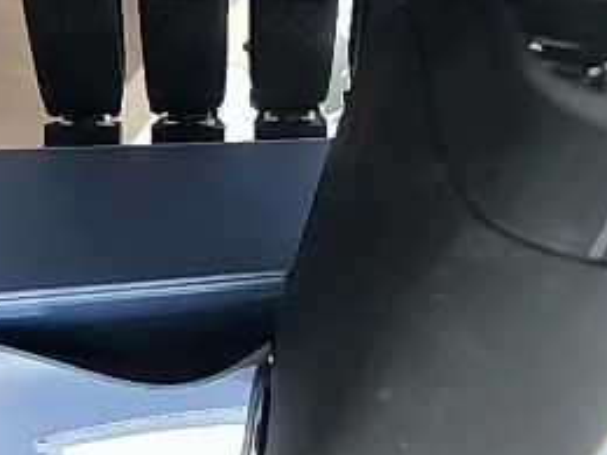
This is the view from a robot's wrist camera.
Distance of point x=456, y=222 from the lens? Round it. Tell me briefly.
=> Maybe 7 cm.
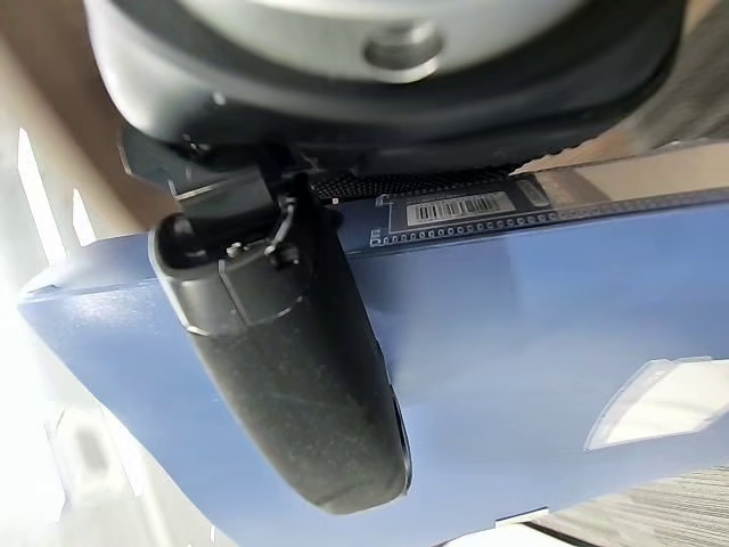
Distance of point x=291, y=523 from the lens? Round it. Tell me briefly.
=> Maybe 17 cm.
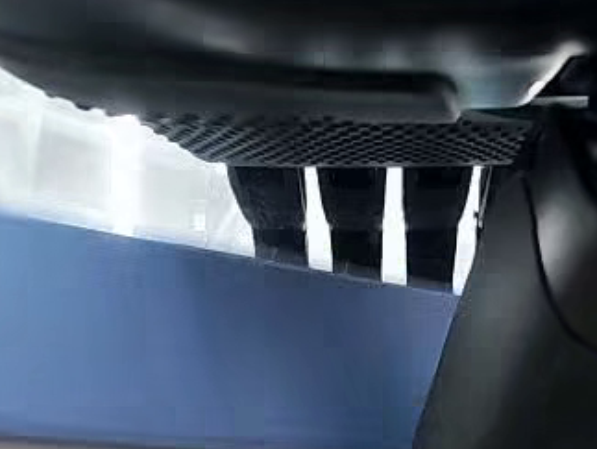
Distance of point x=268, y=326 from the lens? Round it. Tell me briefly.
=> Maybe 11 cm.
